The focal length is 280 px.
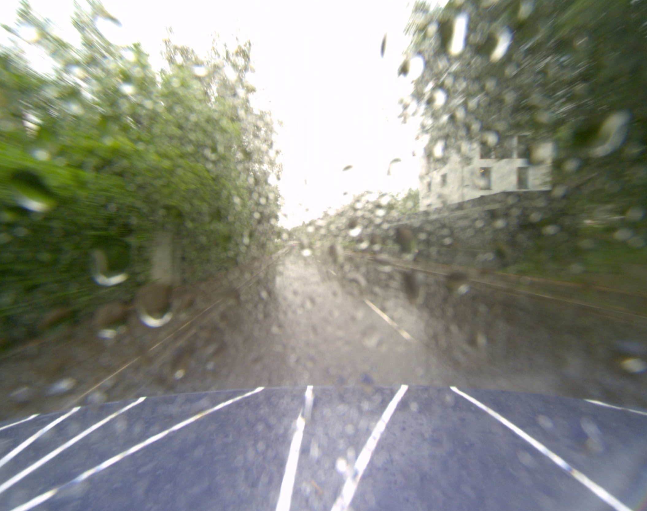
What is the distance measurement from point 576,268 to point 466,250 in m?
4.68

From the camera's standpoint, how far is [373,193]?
45.4 meters

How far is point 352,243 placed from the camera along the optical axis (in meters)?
43.7

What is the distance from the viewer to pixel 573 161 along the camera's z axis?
8.33m

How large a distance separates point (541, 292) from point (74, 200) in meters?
12.2

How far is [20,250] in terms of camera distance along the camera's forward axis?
12.1 feet

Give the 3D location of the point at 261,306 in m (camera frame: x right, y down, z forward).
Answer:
(-1.70, 1.35, 7.49)

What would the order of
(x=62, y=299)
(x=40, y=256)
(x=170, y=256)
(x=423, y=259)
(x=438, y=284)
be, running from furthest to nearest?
(x=423, y=259), (x=438, y=284), (x=170, y=256), (x=62, y=299), (x=40, y=256)

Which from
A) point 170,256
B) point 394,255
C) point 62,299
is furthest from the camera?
point 394,255

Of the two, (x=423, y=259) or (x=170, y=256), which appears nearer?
(x=170, y=256)

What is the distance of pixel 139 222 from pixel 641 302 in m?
11.2

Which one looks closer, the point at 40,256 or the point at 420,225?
the point at 40,256

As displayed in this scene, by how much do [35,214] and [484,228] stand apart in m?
13.6

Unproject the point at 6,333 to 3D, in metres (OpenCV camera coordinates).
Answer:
(-4.43, 1.08, 3.73)

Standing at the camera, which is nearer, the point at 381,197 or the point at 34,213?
the point at 34,213

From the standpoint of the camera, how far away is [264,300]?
26.5 feet

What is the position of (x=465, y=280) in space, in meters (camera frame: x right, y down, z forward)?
(4.86, 0.85, 9.97)

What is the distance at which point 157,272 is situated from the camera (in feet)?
26.3

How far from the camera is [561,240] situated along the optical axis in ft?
30.2

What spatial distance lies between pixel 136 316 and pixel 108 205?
2426 mm

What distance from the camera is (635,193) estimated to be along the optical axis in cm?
715

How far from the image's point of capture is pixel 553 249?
9.52m

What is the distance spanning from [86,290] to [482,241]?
43.3 feet
